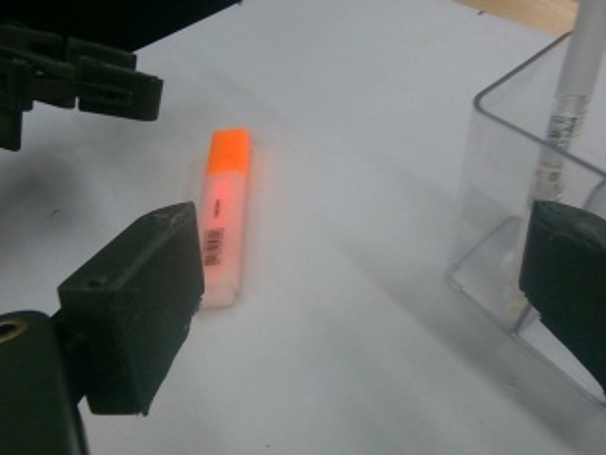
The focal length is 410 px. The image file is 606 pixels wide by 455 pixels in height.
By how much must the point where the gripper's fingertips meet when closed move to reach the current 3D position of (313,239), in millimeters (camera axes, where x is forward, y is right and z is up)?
(115, -11, 0)

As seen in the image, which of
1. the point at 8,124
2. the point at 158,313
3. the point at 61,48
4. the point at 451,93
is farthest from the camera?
the point at 451,93

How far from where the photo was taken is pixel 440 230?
0.215 metres

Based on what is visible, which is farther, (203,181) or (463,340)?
(203,181)

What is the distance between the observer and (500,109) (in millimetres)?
131

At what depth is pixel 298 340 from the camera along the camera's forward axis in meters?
0.192

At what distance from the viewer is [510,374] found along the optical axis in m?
0.166

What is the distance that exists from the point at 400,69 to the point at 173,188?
0.189 metres

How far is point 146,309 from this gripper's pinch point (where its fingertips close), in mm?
58

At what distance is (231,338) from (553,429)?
0.462 ft

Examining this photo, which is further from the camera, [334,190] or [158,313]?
[334,190]

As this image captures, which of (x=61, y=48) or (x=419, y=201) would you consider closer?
(x=419, y=201)

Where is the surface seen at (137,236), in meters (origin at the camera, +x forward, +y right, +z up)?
(0.082, -0.032, -0.002)

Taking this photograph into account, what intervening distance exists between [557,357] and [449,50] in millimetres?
248

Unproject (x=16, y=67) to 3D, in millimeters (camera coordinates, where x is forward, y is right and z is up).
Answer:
(188, -125, 70)

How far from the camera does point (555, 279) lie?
0.083 metres

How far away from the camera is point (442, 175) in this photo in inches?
9.39

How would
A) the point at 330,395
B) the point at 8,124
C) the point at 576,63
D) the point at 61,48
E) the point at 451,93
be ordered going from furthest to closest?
the point at 451,93 → the point at 61,48 → the point at 8,124 → the point at 330,395 → the point at 576,63

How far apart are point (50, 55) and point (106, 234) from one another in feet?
0.359

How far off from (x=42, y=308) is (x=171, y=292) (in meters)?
0.184

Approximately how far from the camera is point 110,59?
0.274 meters

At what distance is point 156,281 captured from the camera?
0.256 ft

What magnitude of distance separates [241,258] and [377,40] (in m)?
0.232

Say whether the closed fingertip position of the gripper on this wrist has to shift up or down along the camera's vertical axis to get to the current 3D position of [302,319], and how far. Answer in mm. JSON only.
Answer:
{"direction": "down", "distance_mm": 38}

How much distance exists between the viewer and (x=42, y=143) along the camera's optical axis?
1.055 ft

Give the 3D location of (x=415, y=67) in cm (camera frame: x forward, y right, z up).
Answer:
(30.9, 8.7, 12.3)

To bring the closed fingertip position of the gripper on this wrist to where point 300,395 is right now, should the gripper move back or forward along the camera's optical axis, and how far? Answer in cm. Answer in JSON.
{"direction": "forward", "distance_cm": 6.6}
